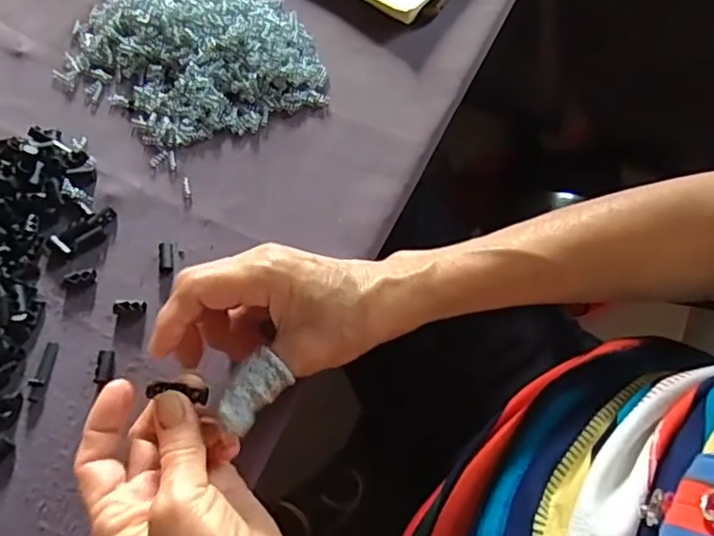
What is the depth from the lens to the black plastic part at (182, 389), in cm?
29.4
